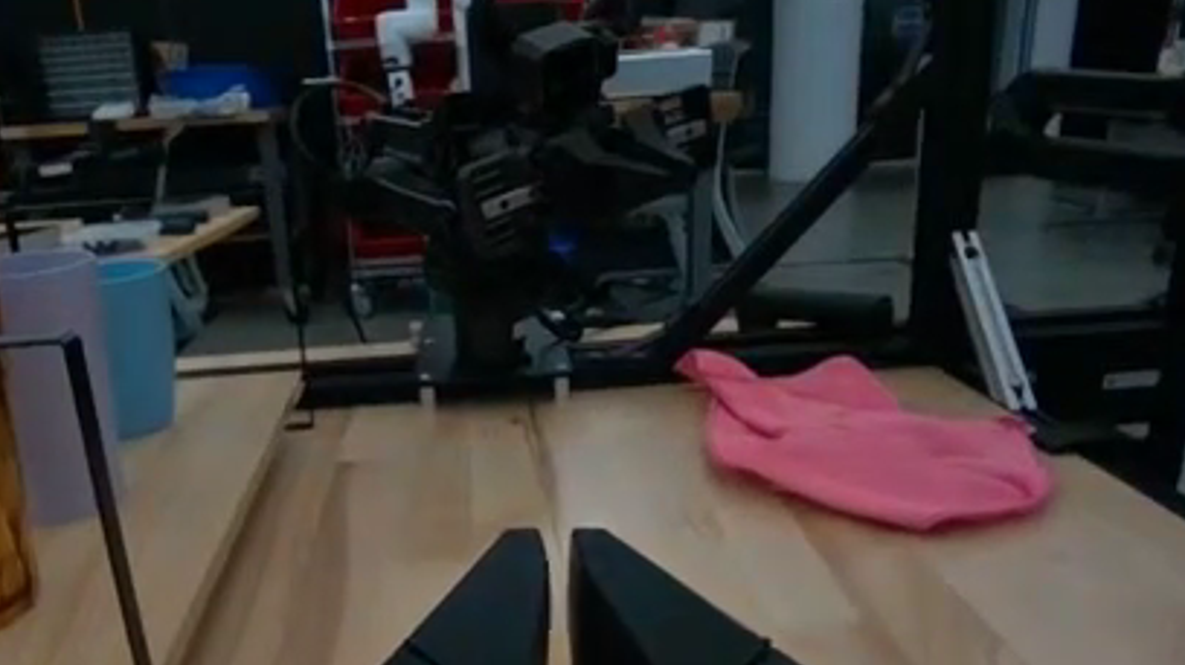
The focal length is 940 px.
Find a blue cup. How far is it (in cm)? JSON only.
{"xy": [135, 280], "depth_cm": 56.8}
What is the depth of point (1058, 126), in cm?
82.0
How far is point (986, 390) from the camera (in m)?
0.710
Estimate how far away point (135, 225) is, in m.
2.136
